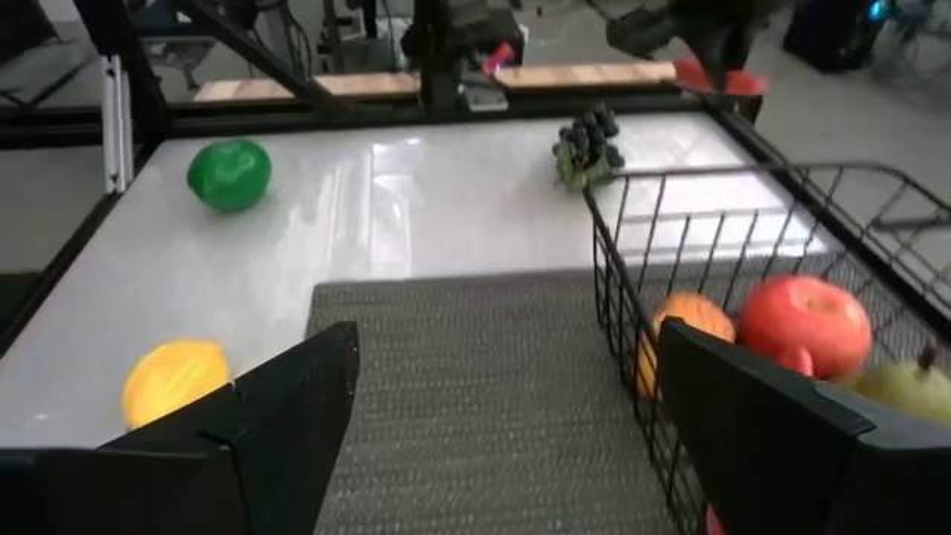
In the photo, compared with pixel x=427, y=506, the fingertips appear higher.
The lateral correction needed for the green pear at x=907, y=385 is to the right.
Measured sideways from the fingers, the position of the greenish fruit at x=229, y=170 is 244 millimeters to the left.
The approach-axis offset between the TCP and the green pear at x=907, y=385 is 106 millimeters.
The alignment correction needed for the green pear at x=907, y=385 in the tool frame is 210 millimeters to the right and 86 millimeters down.
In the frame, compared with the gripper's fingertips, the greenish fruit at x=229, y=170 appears higher.
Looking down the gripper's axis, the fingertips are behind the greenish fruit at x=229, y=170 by 369 millimeters.
